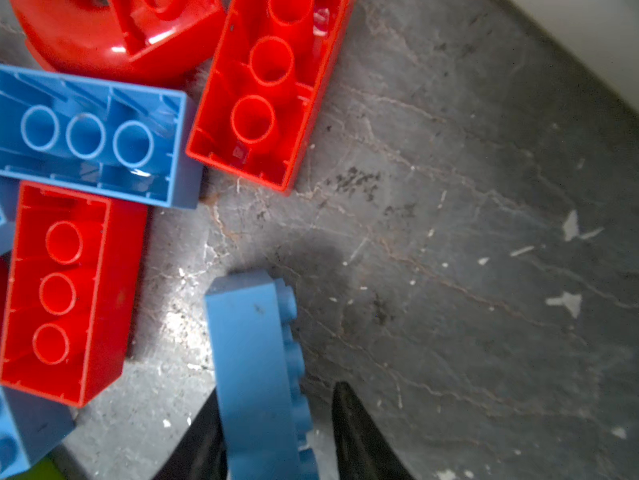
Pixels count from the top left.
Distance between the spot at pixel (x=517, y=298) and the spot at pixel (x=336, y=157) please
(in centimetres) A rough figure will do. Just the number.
8
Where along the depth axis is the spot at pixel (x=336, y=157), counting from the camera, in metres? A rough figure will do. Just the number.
0.10
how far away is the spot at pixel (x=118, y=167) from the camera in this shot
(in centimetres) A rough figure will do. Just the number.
9
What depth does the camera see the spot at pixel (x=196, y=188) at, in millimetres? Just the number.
89
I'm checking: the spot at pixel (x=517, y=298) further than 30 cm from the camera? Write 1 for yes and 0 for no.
0
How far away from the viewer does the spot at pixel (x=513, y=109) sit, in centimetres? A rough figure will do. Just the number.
10
